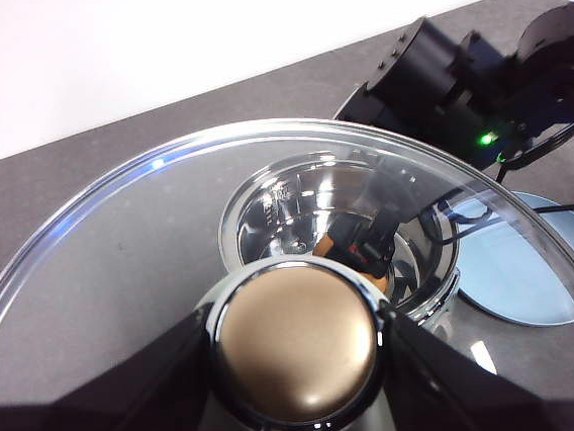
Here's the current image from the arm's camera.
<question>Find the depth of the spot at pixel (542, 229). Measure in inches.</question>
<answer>It's roughly 6 inches from the lens.</answer>
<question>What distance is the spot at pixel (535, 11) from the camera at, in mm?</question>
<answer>Depth: 1016 millimetres.</answer>
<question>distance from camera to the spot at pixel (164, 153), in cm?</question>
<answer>Somewhere near 19 centimetres.</answer>
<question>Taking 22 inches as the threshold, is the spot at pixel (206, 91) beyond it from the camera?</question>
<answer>Yes</answer>
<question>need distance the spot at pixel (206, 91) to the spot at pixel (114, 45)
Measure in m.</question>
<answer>roughly 0.19 metres</answer>
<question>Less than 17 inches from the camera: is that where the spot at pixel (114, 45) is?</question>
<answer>No</answer>
